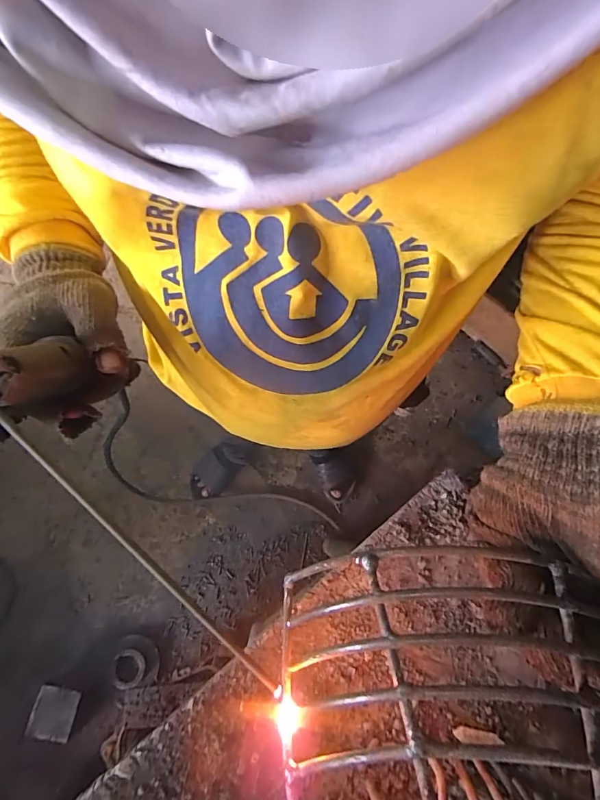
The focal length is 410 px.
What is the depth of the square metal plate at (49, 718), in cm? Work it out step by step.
Endpoints: (61, 687), (44, 741)
Actual size ≈ 12.9 cm
Size in the image = sqrt((61 - 44)^2 + (741 - 687)^2) = 57 px
Depth = focal length * actual size / size in the image = 410 * 12.9 / 57 = 92.8 cm
